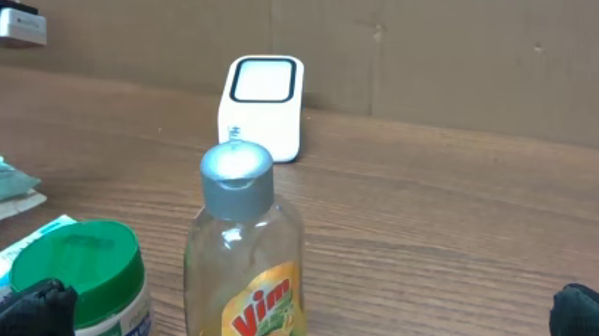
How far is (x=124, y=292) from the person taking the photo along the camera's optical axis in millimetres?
266

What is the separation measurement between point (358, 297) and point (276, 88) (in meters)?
0.269

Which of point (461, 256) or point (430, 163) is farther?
point (430, 163)

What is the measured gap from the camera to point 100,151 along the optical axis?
56.6cm

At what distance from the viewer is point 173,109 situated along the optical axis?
67.8cm

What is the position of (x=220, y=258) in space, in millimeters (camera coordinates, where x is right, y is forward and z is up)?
(-34, 212, -39)

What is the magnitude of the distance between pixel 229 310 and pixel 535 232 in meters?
0.310

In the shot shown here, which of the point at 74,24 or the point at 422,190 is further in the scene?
the point at 74,24

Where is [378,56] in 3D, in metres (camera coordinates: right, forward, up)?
(0.103, 0.608, 0.146)

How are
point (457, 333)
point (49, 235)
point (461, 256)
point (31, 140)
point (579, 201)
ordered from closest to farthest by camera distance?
1. point (49, 235)
2. point (457, 333)
3. point (461, 256)
4. point (579, 201)
5. point (31, 140)

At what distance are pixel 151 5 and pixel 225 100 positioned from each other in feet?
0.933

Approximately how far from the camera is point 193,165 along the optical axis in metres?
0.537

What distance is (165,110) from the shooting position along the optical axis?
679 millimetres

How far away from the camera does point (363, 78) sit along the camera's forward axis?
24.82 inches

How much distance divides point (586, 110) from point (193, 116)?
49.8 centimetres

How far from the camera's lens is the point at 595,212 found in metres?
0.440

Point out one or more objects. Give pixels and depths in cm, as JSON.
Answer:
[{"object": "bottle", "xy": [248, 280], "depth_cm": 21.5}, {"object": "scanner", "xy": [263, 106], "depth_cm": 51.9}, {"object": "brown cardboard wall", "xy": [520, 3], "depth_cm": 51.2}]

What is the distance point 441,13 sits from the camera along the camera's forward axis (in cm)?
55.1
